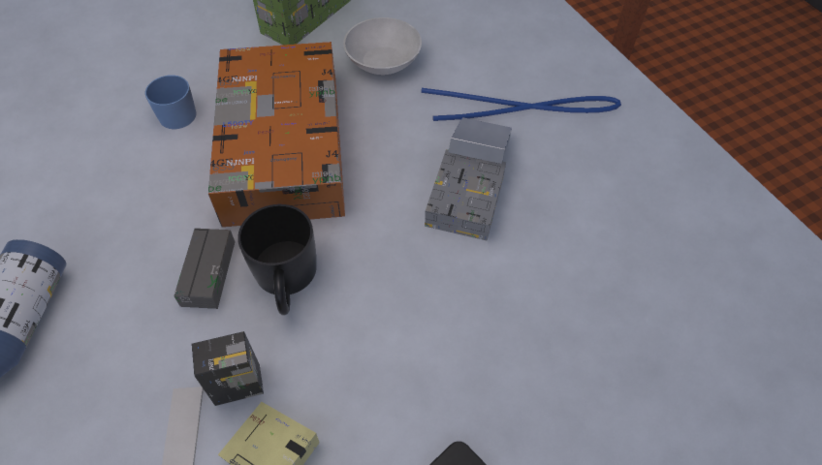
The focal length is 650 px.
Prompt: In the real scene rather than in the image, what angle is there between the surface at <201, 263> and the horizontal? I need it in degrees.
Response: Approximately 0°

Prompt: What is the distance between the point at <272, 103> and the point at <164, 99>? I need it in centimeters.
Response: Approximately 16.7 cm

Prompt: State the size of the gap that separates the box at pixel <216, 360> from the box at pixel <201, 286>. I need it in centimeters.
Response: Approximately 7.1 cm

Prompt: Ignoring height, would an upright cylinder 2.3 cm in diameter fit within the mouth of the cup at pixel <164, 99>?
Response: Yes

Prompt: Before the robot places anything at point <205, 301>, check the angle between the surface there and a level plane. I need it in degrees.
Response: Approximately 88°

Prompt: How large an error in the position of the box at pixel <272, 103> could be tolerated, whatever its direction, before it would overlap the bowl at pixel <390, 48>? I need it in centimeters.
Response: Approximately 1.9 cm

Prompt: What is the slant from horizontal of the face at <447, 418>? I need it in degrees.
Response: Approximately 0°

